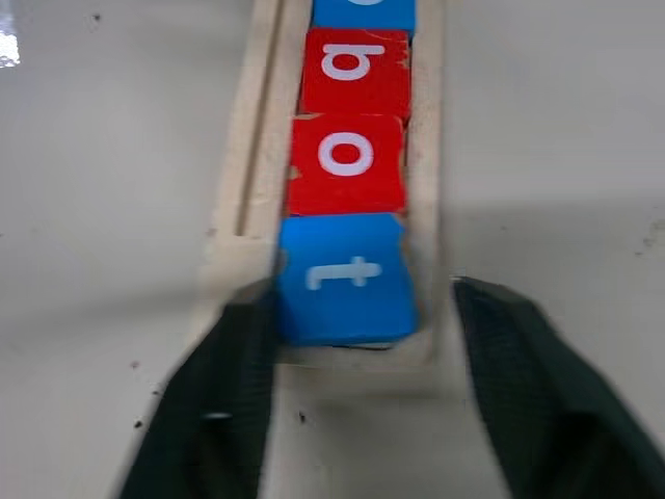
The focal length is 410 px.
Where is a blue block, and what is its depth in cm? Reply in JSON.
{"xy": [343, 281], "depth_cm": 9.8}
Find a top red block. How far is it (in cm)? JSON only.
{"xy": [356, 72], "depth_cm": 12.3}
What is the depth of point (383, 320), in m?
0.095
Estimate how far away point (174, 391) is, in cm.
6.7
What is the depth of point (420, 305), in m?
0.109
